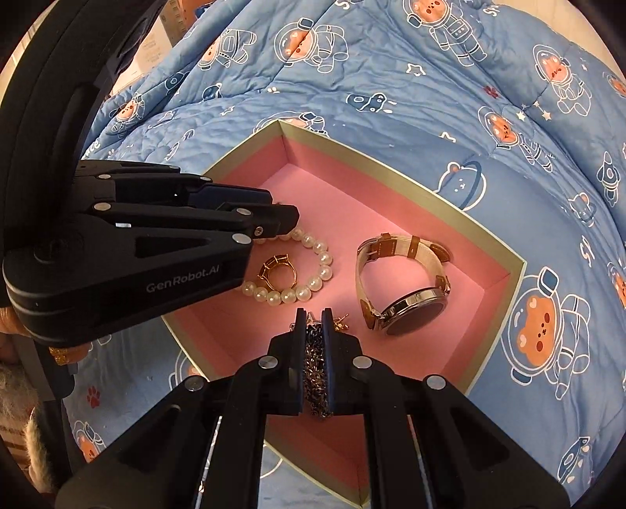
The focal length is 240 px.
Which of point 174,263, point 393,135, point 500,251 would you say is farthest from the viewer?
point 393,135

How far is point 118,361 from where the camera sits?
13.3 centimetres

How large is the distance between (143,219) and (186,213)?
17 mm

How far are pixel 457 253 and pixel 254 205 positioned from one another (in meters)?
0.12

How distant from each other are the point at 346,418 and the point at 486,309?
104mm

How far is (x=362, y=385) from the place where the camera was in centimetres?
6.8

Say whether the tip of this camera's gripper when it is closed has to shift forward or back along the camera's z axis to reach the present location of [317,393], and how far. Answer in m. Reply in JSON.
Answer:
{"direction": "back", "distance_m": 0.018}

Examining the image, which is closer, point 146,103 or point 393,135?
point 393,135

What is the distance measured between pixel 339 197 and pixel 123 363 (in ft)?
0.72

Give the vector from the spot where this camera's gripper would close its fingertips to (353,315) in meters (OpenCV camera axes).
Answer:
(0.024, 0.002, 0.011)

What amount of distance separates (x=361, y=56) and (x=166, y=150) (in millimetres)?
288

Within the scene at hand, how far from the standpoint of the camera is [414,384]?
6.6 cm

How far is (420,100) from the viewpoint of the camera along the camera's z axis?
22.7 cm

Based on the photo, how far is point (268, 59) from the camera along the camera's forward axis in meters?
0.26

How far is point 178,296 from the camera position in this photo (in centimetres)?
6.3

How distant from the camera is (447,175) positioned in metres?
0.17

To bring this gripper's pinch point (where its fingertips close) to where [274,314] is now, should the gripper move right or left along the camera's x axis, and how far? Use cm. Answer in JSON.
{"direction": "left", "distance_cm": 2.5}

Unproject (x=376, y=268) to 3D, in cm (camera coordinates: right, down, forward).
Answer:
(4.2, 1.0, 15.2)

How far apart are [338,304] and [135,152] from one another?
36.3cm

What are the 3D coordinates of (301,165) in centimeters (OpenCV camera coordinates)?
(-0.9, -7.4, 19.5)

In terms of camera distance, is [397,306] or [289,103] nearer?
[397,306]

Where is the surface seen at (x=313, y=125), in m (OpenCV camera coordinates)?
(0.001, -0.135, 0.231)

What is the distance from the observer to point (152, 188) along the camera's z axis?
0.10 metres

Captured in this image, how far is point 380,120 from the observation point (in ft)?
0.73

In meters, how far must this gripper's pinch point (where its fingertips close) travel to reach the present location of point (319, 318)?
0.01

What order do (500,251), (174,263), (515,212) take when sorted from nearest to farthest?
(174,263) → (500,251) → (515,212)

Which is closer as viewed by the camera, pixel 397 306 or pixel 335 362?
pixel 335 362
